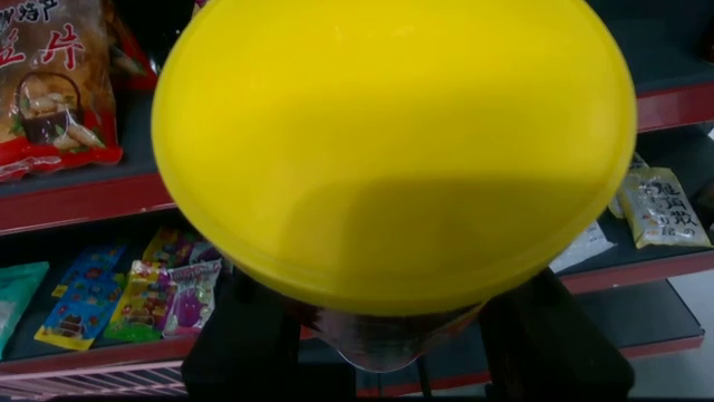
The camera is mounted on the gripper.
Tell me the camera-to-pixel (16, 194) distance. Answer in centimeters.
37.3
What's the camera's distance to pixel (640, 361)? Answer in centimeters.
100.9
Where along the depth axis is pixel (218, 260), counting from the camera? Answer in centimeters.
73.1
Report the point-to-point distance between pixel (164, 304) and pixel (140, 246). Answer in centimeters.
18.8
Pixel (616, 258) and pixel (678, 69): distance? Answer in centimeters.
43.0
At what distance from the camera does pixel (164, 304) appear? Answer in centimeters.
72.1
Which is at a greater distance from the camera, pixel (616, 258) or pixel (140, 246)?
pixel (140, 246)
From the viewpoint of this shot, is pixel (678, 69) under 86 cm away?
Yes
